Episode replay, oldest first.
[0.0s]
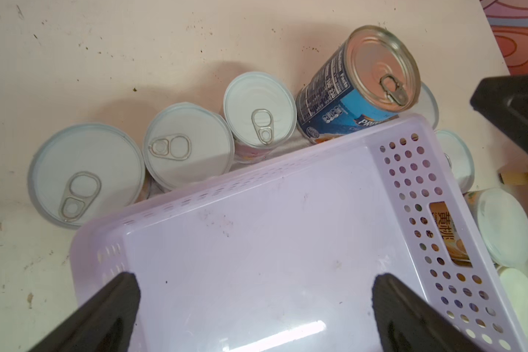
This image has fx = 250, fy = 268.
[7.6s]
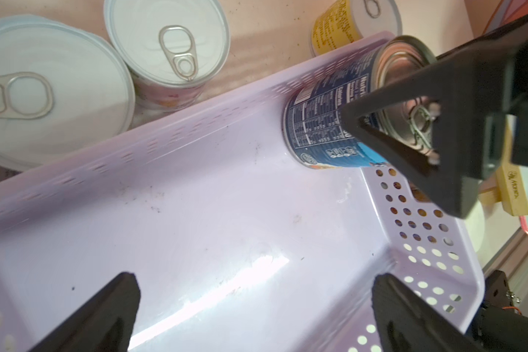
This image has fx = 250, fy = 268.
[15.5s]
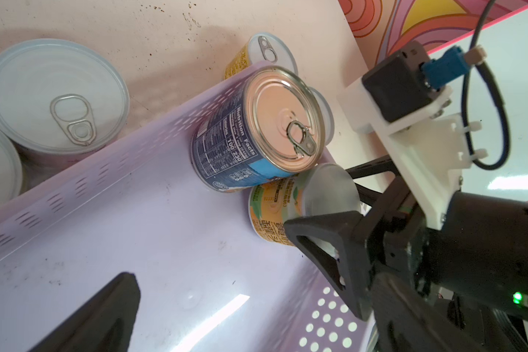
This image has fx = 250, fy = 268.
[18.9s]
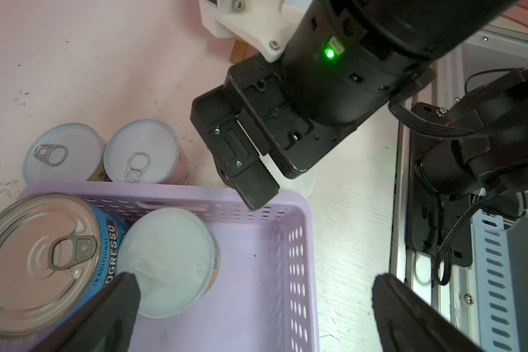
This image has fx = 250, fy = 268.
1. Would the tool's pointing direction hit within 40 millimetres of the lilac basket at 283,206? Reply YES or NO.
NO.
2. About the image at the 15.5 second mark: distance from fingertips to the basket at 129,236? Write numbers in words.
One hundred fifty-eight millimetres.
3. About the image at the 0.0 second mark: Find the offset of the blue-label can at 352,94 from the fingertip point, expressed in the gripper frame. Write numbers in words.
Eighty-nine millimetres to the right, twenty-six millimetres up and one hundred fifty-eight millimetres forward.
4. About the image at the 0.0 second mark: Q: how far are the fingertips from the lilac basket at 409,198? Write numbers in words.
Two hundred eighty-two millimetres.
